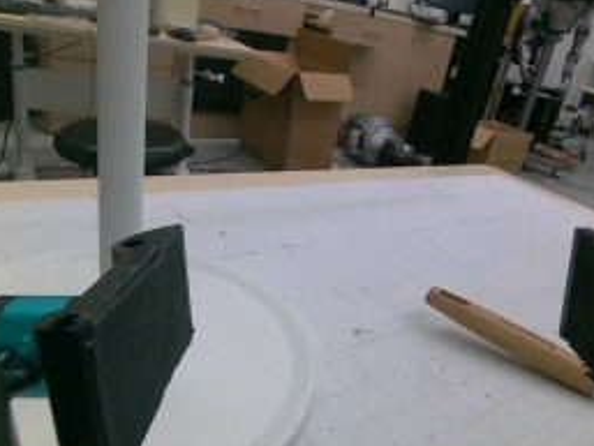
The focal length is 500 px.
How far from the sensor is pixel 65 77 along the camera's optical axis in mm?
1960

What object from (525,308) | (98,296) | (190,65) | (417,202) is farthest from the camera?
(190,65)

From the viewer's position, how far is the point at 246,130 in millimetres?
2739

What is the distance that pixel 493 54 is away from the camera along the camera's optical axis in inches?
57.70

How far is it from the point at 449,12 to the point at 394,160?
5.134 ft

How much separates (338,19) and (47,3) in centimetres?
160.1

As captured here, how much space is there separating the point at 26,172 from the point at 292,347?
1879mm

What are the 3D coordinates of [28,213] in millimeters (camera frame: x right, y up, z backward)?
(-211, 7, -408)

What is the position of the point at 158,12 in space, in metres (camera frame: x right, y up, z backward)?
(-0.457, 0.697, -1.698)

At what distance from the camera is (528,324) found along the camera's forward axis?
374mm

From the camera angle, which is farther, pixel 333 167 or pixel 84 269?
pixel 333 167

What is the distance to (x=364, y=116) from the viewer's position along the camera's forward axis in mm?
2782

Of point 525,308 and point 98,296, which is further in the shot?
point 525,308

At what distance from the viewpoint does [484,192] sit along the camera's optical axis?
67.0 cm

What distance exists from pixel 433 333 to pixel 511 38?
3.617 metres

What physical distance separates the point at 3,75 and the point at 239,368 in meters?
2.750

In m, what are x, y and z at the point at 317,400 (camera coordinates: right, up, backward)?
(0.011, -0.096, -0.268)

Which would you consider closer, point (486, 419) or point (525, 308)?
point (486, 419)

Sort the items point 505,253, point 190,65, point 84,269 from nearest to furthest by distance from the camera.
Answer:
point 84,269 → point 505,253 → point 190,65

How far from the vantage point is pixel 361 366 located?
0.300m

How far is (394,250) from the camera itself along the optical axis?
1.494 feet

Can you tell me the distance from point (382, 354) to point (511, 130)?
9.091 feet

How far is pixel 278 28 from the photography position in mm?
2810
